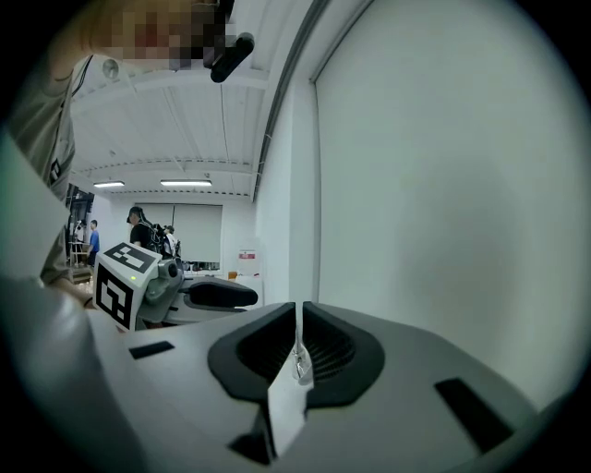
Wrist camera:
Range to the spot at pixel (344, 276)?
It's 487 mm away.
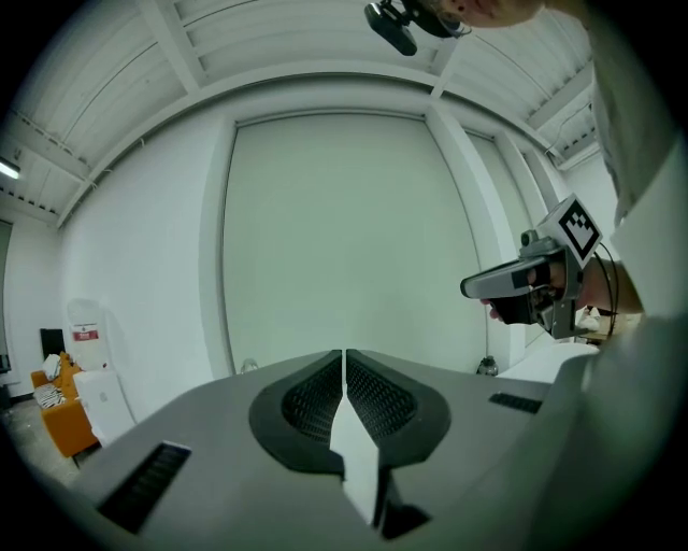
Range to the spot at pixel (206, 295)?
It's 602 mm away.
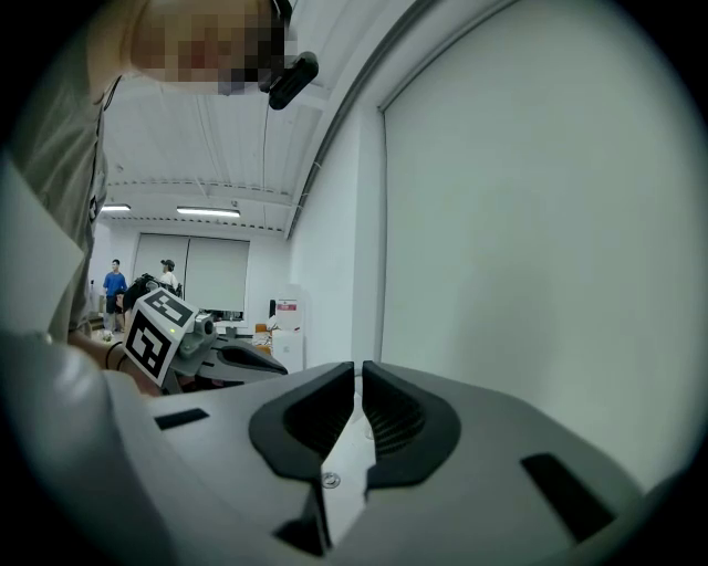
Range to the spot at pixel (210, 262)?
It's 3570 mm away.
